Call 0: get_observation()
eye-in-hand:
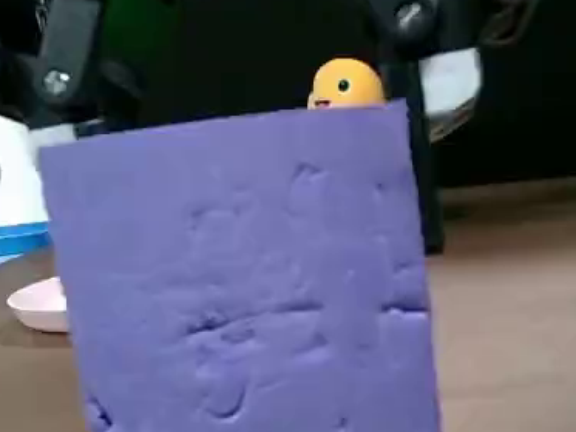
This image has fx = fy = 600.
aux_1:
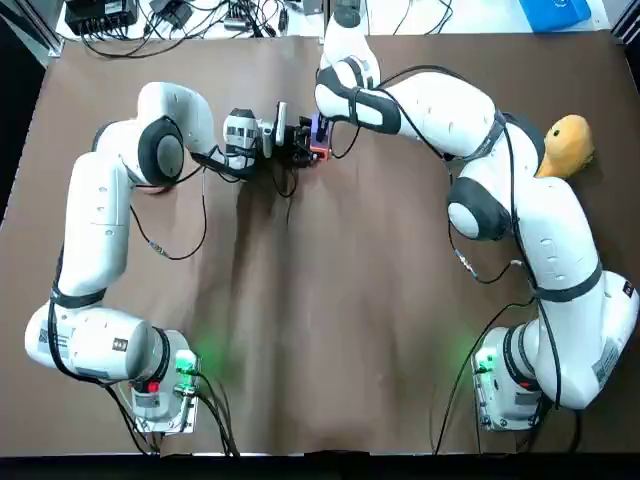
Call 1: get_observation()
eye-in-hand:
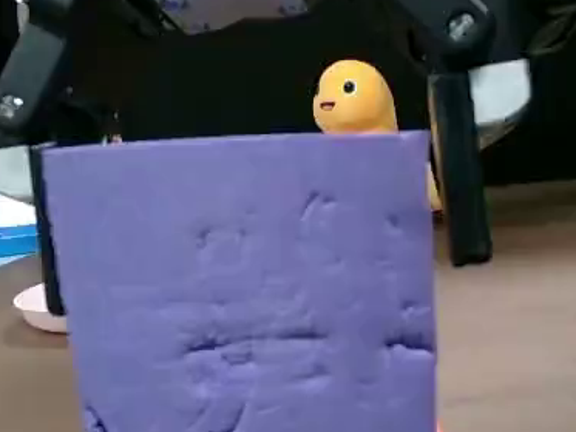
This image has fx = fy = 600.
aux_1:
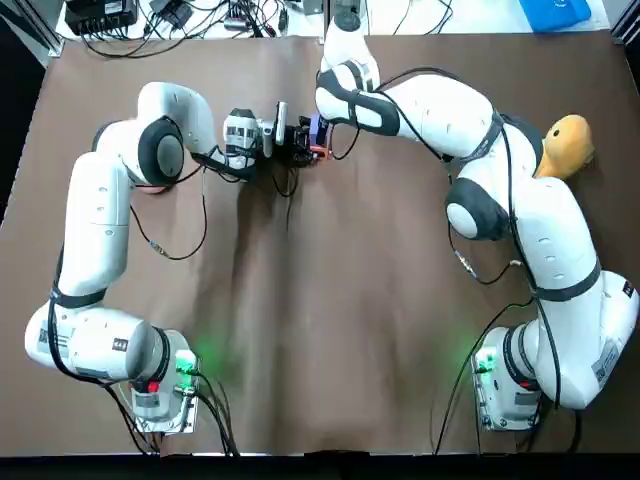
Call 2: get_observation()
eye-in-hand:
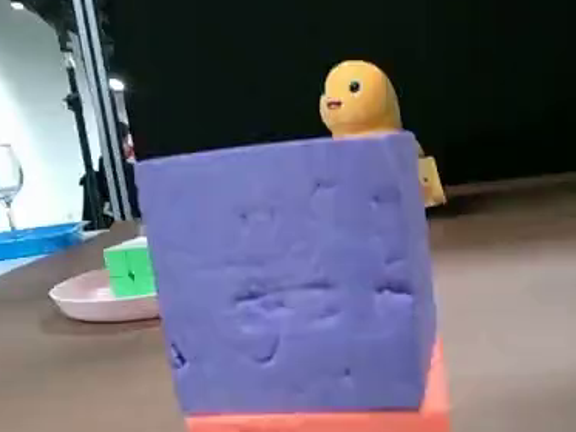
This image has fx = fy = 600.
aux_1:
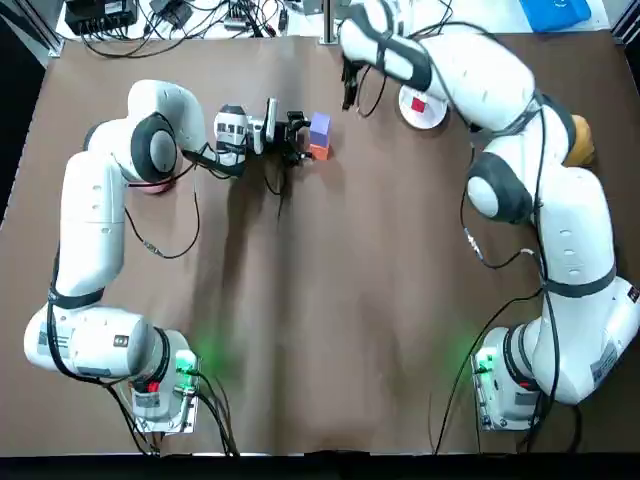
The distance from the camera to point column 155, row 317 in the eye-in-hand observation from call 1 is 94 millimetres.
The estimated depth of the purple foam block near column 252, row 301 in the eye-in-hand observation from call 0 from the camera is 93 millimetres.
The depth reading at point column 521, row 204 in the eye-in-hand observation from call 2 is 897 millimetres.
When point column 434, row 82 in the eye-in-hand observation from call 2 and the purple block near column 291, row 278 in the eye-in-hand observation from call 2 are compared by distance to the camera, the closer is the purple block near column 291, row 278 in the eye-in-hand observation from call 2.
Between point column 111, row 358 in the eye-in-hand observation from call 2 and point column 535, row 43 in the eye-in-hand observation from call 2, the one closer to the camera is point column 111, row 358 in the eye-in-hand observation from call 2.
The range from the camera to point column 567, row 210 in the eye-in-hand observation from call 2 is 786 millimetres.
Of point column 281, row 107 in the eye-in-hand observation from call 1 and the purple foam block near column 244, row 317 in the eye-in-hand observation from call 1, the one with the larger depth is point column 281, row 107 in the eye-in-hand observation from call 1.
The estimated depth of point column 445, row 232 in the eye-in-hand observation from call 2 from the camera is 726 millimetres.
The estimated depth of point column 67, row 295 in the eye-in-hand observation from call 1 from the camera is 95 millimetres.
